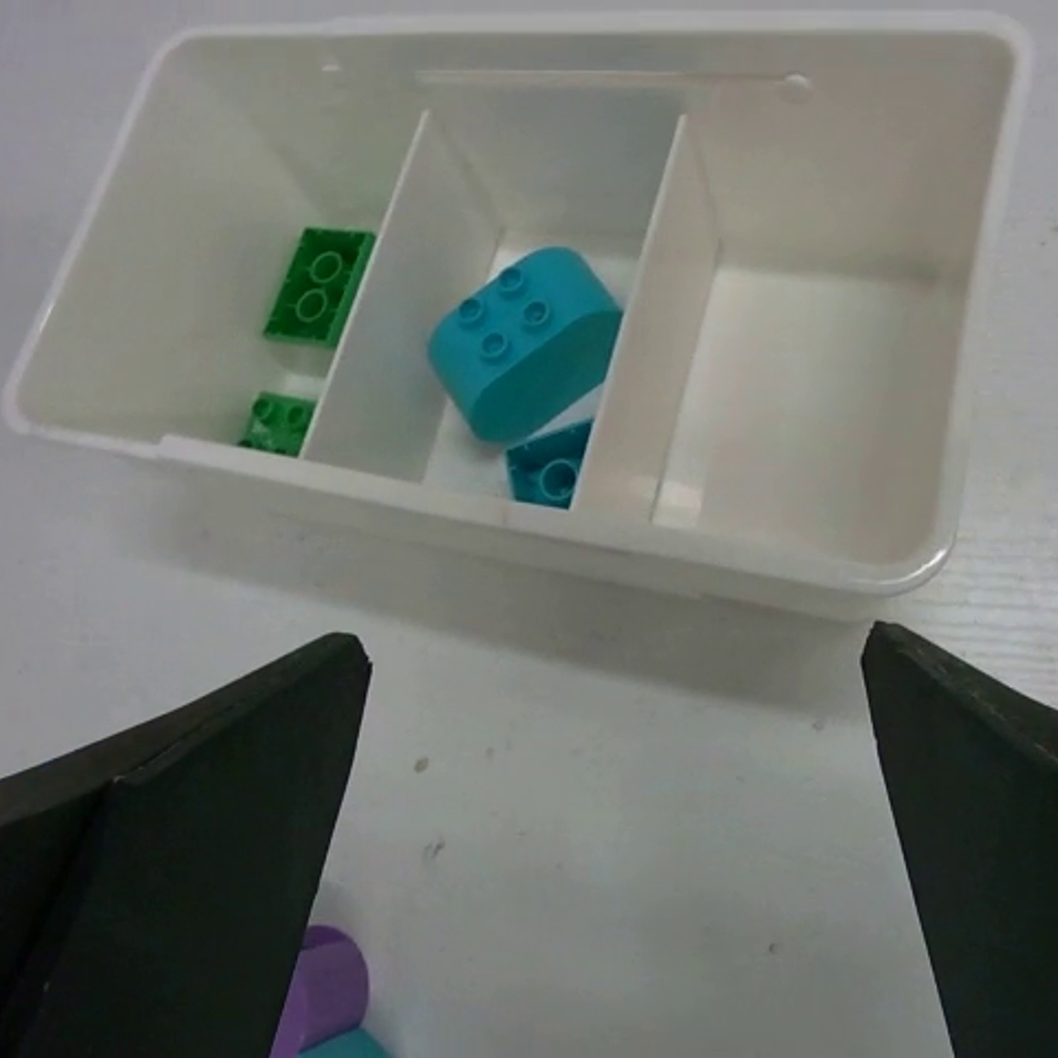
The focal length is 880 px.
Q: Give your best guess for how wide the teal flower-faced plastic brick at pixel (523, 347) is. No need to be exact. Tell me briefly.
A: Approximately 6 cm.
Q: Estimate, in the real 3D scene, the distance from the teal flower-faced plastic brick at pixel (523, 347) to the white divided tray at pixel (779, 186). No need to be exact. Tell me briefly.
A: Just about 9 cm.
